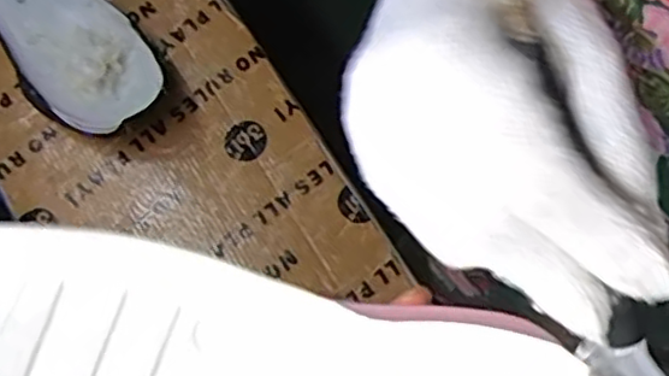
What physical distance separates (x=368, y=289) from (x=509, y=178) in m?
0.372

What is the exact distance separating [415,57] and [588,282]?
0.268ft

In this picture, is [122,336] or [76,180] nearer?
[122,336]

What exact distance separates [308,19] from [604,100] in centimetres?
81.2

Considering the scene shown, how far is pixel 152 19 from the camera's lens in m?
0.626

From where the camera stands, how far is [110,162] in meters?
0.596

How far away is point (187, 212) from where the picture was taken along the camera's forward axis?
58.1cm

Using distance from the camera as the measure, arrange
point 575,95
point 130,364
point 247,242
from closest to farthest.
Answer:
point 575,95, point 130,364, point 247,242

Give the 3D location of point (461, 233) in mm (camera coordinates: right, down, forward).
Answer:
(36, 13, 215)

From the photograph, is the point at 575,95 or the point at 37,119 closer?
the point at 575,95

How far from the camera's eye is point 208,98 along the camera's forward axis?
608 mm

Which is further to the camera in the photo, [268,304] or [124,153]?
[124,153]

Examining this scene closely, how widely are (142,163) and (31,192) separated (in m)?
0.084

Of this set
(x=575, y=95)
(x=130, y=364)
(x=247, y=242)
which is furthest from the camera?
(x=247, y=242)

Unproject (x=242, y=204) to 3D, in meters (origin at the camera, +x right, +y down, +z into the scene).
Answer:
(-0.071, 0.012, 0.584)

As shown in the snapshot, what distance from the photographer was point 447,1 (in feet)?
0.671

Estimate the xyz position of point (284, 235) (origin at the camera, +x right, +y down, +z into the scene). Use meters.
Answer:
(-0.038, 0.036, 0.577)

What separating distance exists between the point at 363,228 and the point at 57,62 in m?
0.274

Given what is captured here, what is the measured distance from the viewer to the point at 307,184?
1.926 feet

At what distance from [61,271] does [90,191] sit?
0.359 metres

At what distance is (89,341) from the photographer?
0.779 feet

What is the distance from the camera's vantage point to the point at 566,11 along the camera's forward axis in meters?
0.216

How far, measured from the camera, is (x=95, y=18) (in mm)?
597
